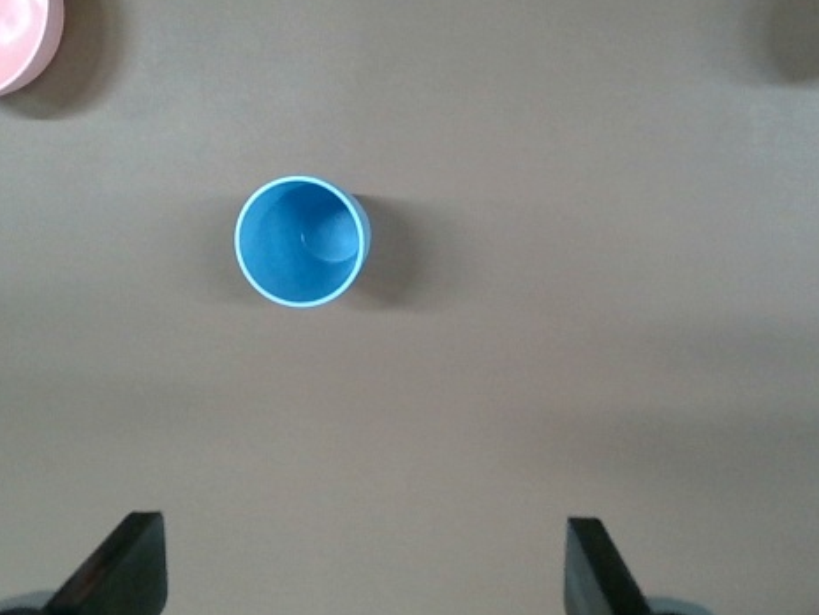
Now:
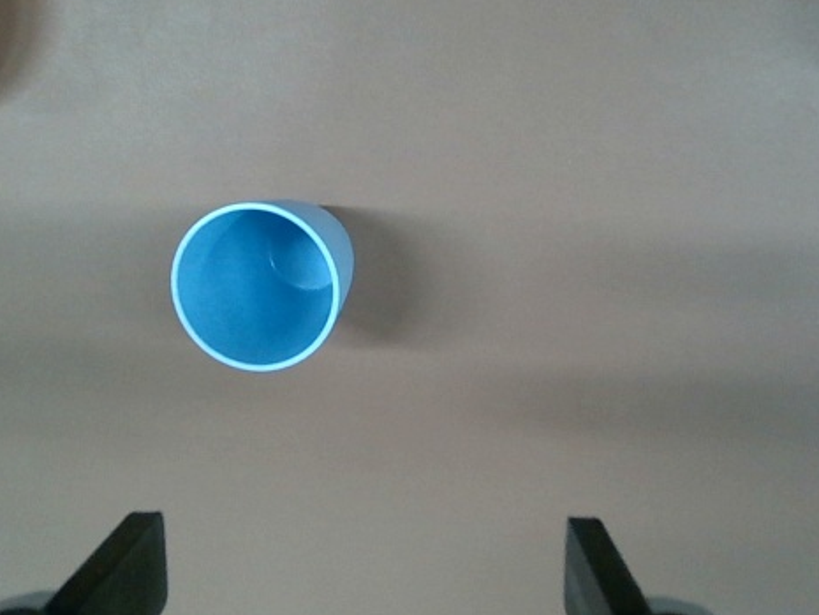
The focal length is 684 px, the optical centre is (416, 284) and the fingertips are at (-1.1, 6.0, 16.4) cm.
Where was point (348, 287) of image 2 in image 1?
[366, 254]
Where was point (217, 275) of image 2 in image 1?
[267, 239]
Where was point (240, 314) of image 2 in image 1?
[281, 269]
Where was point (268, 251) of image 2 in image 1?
[300, 230]
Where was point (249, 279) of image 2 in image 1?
[287, 246]
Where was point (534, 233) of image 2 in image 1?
[515, 216]
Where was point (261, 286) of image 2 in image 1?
[295, 253]
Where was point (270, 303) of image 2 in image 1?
[302, 265]
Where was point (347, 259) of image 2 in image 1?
[367, 231]
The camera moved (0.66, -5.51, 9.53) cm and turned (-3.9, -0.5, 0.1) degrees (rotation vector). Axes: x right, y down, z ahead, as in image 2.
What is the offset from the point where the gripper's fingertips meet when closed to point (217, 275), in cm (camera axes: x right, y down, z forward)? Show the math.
Same point in image 1: (267, 239)
Lens distortion: small
Corrected for the turn = (267, 239) rotated by (3.9, 0.5, -0.1) degrees = (272, 192)
Parallax in y = 192 - 275 = -83 px
Pixels from centre = 192 - 284 = -92 px
Depth = (focal length * move down - pixels from centre * move ahead) / parallax = (684 * (-5.51) - (-92) * 9.53) / (-83) = (-3768.84 - (-876.76)) / (-83) = -2892.08 / (-83) = 34.8 cm
Right of the camera = (x - centre x) * depth / focal length = (217 - 416) * 34.8 / 684 = -10.1 cm
Down from the camera = (y - centre y) * depth / focal length = (275 - 284) * 34.8 / 684 = -0.5 cm
Offset = (right, down, depth) - fingertips = (-10.1, -0.5, 34.8) - (-1.1, 6.0, 16.4) = (-9.0, -6.5, 18.4) cm
Would the fingertips close on that exact spot? no
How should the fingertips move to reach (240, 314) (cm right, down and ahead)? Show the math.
Same point in image 1: (281, 269)
Lens distortion: small
Corrected for the turn = (281, 269) rotated by (3.9, 0.5, -0.1) degrees = (287, 223)
Parallax in y = 223 - 314 = -91 px
Pixels from centre = 223 - 284 = -61 px
Depth = (focal length * move down - pixels from centre * move ahead) / parallax = (684 * (-5.51) - (-61) * 9.53) / (-91) = (-3768.84 - (-581.33)) / (-91) = -3187.51 / (-91) = 35.0 cm
Right of the camera = (x - centre x) * depth / focal length = (240 - 416) * 35.0 / 684 = -9.0 cm
Down from the camera = (y - centre y) * depth / focal length = (314 - 284) * 35.0 / 684 = 1.5 cm
Offset = (right, down, depth) - fingertips = (-9.0, 1.5, 35.0) - (-1.1, 6.0, 16.4) = (-7.9, -4.5, 18.6) cm
Would the fingertips close on that exact spot? no
